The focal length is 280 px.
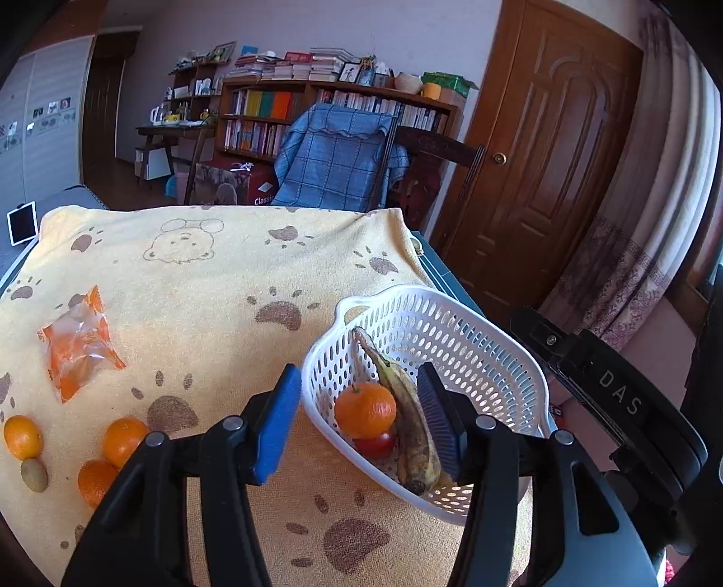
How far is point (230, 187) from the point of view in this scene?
4.437 ft

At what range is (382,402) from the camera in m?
0.176

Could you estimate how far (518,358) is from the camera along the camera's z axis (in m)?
0.214

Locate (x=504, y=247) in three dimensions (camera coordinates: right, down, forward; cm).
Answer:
(80.8, -28.3, 138.8)

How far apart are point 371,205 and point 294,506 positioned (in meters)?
1.220

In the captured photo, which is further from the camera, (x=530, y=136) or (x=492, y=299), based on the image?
(x=492, y=299)

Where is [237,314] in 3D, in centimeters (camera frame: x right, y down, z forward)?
(-12.0, 1.6, 25.4)

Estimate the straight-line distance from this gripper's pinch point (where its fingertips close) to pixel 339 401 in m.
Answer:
0.063

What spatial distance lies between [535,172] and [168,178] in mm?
3349

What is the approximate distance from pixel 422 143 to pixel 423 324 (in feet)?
3.391

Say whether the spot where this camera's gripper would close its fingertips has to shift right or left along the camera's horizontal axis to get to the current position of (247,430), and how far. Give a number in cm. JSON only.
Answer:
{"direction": "left", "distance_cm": 3.4}

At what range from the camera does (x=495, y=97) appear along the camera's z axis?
40.21 inches

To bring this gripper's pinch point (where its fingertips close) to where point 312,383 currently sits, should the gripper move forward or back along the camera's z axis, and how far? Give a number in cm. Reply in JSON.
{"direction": "forward", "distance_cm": 2.3}

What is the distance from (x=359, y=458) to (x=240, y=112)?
2169 millimetres

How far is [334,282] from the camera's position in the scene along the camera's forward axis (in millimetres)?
327

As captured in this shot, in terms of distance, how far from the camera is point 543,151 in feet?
3.427

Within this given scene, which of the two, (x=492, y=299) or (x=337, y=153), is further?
(x=492, y=299)

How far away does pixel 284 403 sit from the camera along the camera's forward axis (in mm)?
91

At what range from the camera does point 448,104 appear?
98.2 cm

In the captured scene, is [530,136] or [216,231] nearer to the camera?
[216,231]

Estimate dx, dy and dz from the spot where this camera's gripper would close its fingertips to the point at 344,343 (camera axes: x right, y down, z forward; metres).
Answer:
(-0.011, -0.002, 0.066)

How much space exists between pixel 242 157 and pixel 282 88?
0.560 m

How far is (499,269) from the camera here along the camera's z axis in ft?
4.762

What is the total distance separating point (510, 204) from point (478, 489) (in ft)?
5.057

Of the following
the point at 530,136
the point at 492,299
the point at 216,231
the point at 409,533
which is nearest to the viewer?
the point at 409,533

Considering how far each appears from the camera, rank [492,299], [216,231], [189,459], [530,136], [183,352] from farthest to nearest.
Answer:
[492,299], [530,136], [216,231], [183,352], [189,459]

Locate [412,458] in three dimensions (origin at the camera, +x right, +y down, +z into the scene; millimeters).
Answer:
(32, 96, 145)
